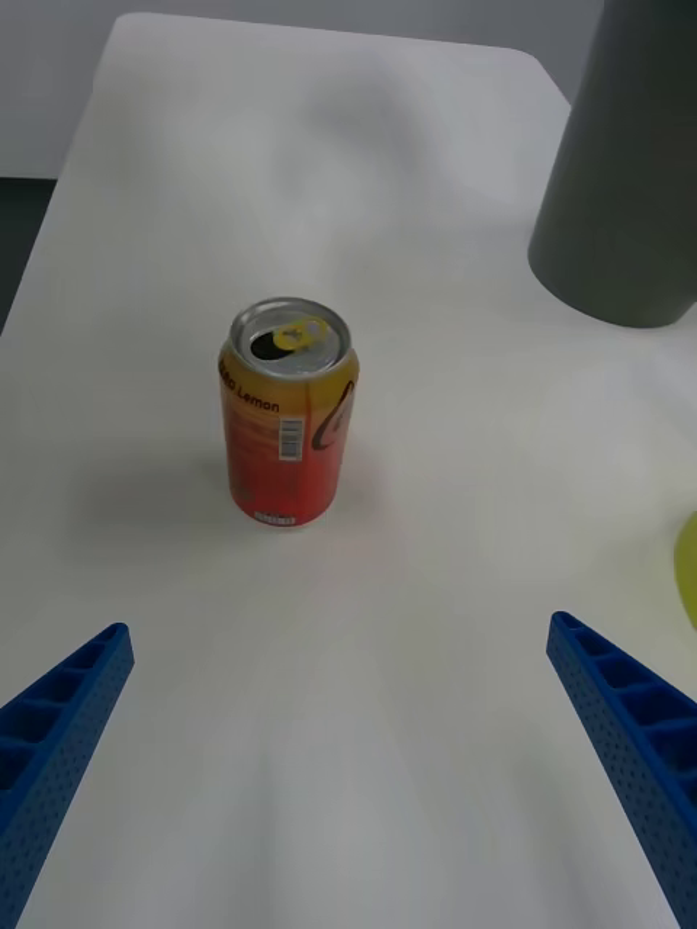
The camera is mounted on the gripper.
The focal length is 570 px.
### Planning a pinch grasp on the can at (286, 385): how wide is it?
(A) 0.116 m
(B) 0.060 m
(B)

